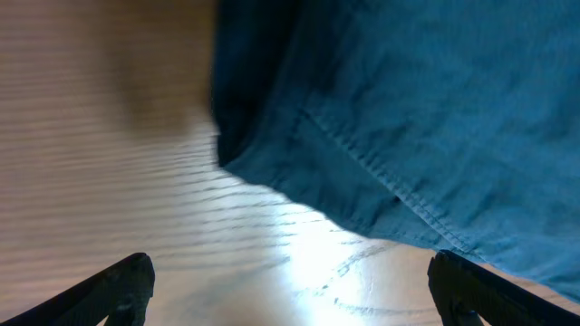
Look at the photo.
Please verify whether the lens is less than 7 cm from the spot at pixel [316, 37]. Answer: No.
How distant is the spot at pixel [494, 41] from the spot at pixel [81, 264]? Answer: 262 mm.
